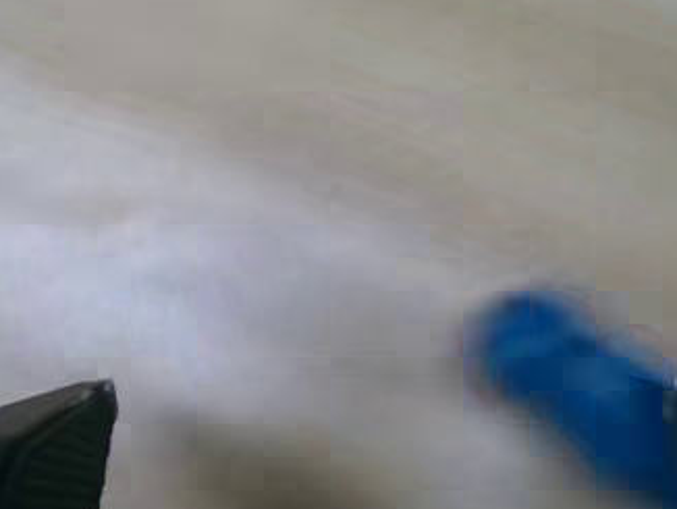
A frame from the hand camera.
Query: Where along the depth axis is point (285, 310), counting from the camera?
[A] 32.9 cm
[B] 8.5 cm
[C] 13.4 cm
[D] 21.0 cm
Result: [C]
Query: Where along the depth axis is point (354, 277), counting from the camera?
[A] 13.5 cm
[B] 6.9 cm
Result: [A]
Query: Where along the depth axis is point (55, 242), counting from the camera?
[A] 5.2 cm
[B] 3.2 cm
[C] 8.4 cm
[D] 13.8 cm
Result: [D]
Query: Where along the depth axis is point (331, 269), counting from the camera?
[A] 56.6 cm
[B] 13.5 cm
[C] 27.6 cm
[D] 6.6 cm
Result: [B]
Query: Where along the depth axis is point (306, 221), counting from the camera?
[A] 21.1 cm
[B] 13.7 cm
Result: [B]
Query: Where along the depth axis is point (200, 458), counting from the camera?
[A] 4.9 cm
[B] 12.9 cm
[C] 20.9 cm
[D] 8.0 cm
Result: [B]
